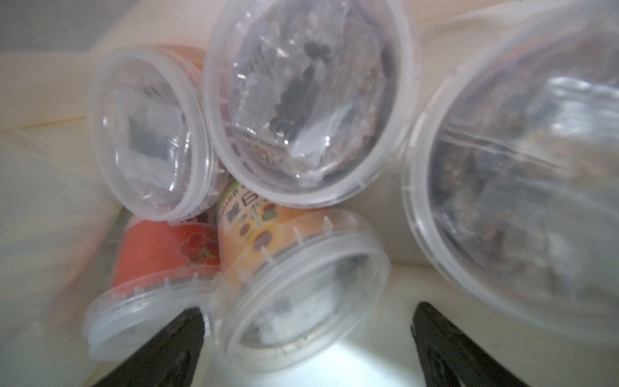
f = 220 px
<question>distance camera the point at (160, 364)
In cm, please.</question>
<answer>6.9cm.</answer>
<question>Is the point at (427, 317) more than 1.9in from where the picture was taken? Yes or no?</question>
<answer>Yes.</answer>
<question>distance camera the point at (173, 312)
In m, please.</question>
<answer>0.099m.</answer>
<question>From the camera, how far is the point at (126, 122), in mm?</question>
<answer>96mm.</answer>
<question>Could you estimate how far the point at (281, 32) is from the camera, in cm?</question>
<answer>6.9cm.</answer>
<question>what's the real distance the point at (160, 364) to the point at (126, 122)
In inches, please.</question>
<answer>3.6in.</answer>
